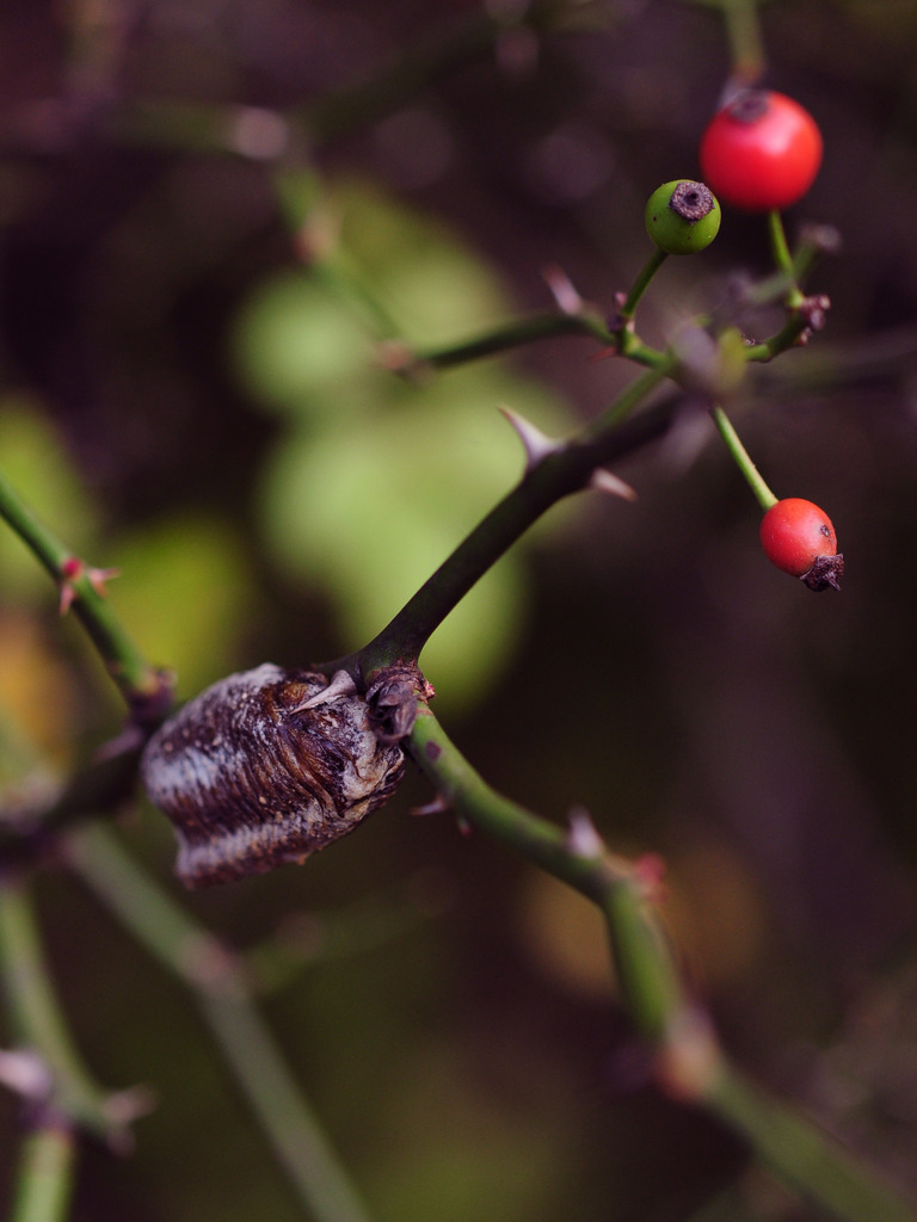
> Grasp planning: width of the red rose hip seen at (761, 152), in centimeters? Reply in plain English.
About 1.2 centimetres, judging by the image.
> How much distance separates the camera from the red rose hip seen at (761, 152), in centimeters? Reply in plain English.
That's 15.5 centimetres.
> For my lab report, what is the width of the mantis egg case seen at (265, 772), in centimeters? Reply in plain English.
I'd put it at 1.8 centimetres.
> Distance of the unripe green rose hip seen at (682, 216) from the lens, in centimeters? Reply in plain English.
12.3 centimetres or so.
